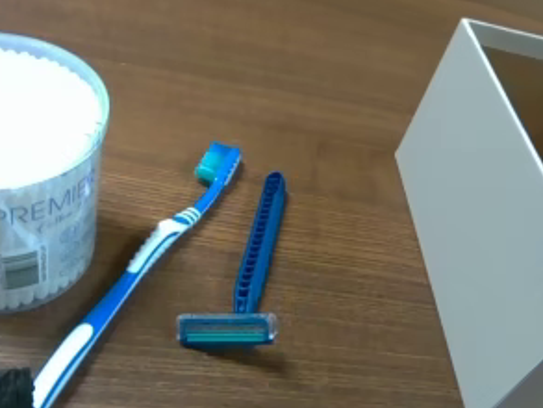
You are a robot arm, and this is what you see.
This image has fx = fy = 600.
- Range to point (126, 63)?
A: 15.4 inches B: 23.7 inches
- A
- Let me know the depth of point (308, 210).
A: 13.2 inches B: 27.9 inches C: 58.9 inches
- A
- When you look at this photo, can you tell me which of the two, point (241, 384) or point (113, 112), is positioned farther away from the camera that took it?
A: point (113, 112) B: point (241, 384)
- A
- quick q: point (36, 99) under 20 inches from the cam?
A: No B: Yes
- B
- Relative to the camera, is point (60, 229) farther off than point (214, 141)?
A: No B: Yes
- A
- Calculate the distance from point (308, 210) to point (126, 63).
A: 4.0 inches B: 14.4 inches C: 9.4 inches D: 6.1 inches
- D
